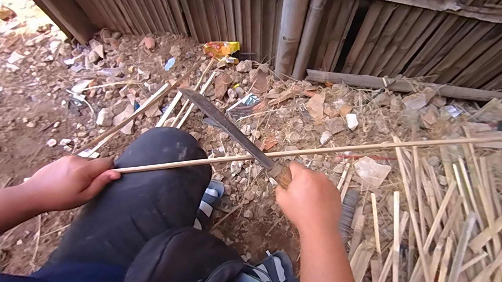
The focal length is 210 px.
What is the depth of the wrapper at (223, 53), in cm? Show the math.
Opposite edges: (203, 48), (240, 48)
Actual span: about 16.1 cm
Span in the image = 240 - 203 = 37 px
Depth = focal length * actual span / span in the image = 210 * 16.1 / 37 = 91.4 cm
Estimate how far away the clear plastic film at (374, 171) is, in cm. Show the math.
Opposite edges: (354, 163), (386, 176)
Actual span: about 12.7 cm
Span in the image = sqrt((386 - 354)^2 + (176 - 163)^2) = 35 px
Depth = focal length * actual span / span in the image = 210 * 12.7 / 35 = 76.2 cm
